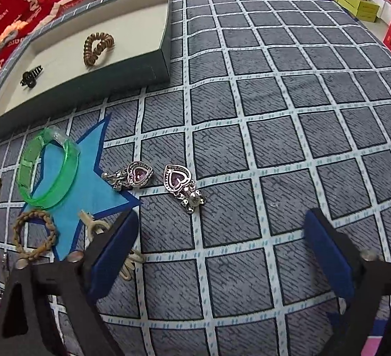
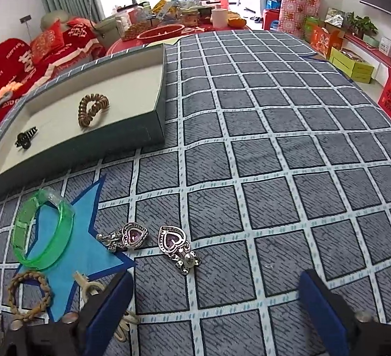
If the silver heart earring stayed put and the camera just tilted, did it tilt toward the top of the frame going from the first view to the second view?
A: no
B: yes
B
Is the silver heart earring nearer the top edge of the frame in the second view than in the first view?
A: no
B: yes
A
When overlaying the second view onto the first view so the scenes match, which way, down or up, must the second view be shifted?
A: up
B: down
A
